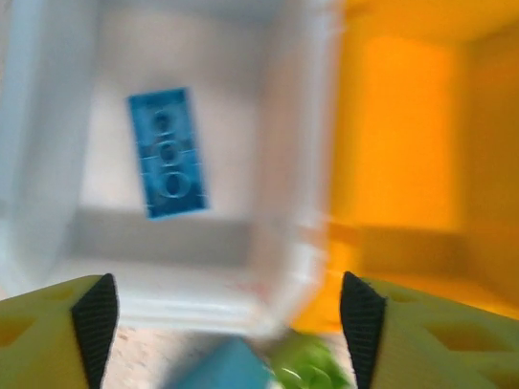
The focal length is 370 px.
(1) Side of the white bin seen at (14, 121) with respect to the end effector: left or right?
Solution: Left, judging by the image.
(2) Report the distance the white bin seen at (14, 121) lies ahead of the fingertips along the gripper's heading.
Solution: Approx. 0.056 meters.
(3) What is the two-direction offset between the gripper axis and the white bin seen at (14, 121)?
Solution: Move the gripper 0.077 meters left and 0.024 meters up.
